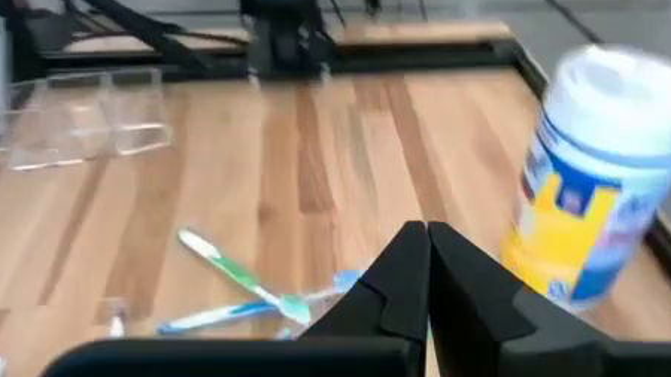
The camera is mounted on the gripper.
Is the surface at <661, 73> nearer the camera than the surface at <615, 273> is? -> yes
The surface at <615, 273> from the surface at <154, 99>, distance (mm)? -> 605
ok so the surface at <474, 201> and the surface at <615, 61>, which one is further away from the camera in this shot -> surface at <474, 201>
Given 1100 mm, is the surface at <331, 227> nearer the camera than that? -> yes
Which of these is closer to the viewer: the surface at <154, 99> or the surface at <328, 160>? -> surface at <328, 160>
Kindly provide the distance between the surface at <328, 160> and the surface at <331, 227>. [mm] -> 111
